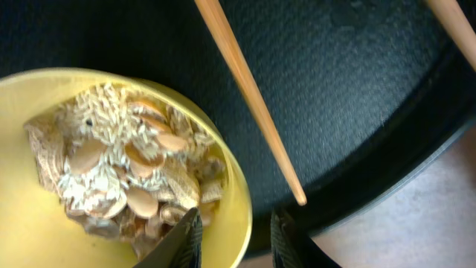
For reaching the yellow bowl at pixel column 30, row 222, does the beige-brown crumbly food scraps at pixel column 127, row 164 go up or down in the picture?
Down.
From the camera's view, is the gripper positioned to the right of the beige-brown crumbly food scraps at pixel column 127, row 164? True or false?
True.
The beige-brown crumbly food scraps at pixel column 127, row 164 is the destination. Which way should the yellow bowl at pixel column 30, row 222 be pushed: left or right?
Right.
